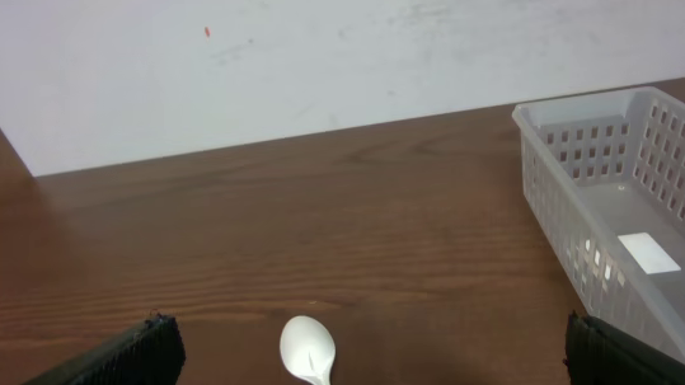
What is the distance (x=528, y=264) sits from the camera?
321 millimetres

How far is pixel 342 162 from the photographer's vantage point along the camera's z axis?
1.741 feet

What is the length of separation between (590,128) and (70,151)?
700 mm

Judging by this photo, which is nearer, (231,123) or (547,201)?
(547,201)

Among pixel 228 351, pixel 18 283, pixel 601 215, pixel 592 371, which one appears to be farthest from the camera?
pixel 18 283

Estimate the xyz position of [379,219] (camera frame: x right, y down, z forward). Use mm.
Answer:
(37, 27, 411)

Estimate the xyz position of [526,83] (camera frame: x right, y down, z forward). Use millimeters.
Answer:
(259, -154, 563)

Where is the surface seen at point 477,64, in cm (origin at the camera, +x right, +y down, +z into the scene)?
(18.4, -17.5, 55.0)

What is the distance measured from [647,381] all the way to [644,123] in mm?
363

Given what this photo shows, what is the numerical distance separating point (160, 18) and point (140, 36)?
39 mm

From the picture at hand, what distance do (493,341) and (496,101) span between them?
15.94 inches

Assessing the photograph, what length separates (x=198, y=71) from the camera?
1.869ft

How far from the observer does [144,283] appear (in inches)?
15.58

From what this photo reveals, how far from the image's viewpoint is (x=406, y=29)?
528 mm

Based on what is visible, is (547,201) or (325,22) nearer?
(547,201)

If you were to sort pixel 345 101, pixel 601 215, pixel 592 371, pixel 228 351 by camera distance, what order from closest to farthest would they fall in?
pixel 592 371, pixel 228 351, pixel 601 215, pixel 345 101

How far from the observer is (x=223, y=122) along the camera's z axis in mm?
613

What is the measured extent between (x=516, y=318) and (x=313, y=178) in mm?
295

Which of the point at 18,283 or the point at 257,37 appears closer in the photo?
the point at 18,283

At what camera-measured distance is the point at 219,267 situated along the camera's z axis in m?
0.39

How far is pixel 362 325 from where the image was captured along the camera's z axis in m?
0.30

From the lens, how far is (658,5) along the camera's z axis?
0.50 meters

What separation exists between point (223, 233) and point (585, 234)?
340mm
